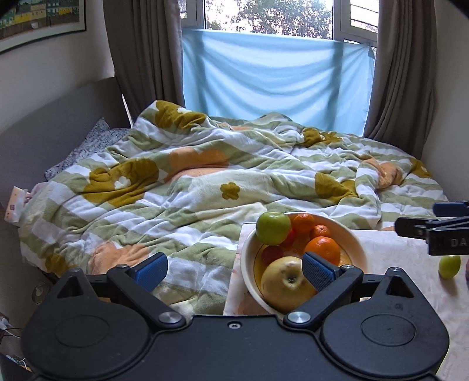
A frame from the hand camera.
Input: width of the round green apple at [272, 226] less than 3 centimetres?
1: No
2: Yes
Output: 1: No
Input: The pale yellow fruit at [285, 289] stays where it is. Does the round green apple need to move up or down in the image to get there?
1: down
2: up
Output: 1: down
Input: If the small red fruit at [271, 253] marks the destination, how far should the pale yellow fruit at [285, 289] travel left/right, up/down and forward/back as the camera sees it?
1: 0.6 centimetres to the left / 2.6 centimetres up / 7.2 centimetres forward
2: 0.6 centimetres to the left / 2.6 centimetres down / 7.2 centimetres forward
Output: 1: 0.6 centimetres to the left / 2.6 centimetres up / 7.2 centimetres forward
